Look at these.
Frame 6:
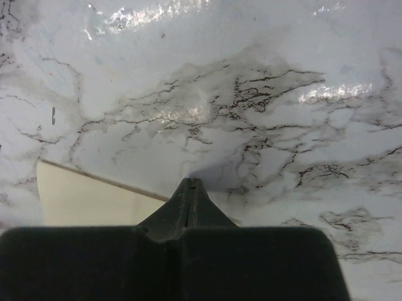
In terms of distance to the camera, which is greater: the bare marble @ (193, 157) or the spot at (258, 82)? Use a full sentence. Of the bare marble @ (193, 157) and the spot at (258, 82), the one farther from the camera is the bare marble @ (193, 157).
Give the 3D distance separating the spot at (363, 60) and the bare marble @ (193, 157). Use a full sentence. Measured in 3D, the distance from the spot at (363, 60) to the bare marble @ (193, 157) is 9.3 centimetres.
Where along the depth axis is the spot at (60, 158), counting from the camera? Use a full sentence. The range from the camera to the spot at (60, 158) is 16.7 centimetres.
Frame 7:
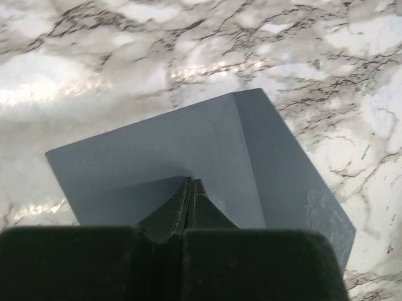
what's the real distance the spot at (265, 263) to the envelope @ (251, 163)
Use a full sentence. distance from the spot at (265, 263) to the envelope @ (251, 163) is roughly 13.5 centimetres
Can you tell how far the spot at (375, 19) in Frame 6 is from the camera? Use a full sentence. The spot at (375, 19) in Frame 6 sits 9.4 centimetres from the camera.
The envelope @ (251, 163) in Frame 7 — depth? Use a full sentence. From where the picture was taken, the envelope @ (251, 163) in Frame 7 is about 16.3 centimetres away.
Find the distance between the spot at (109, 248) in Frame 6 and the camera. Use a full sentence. Looking through the camera, the spot at (109, 248) in Frame 6 is about 3.4 centimetres away.
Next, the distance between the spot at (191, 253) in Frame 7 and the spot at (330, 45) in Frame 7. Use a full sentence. A straight line from the spot at (191, 253) in Frame 7 to the spot at (330, 45) in Frame 7 would be 17.9 centimetres long.
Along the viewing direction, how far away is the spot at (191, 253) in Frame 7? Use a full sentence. The distance from the camera to the spot at (191, 253) in Frame 7 is 3.2 centimetres.
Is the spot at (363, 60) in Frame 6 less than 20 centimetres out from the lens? yes
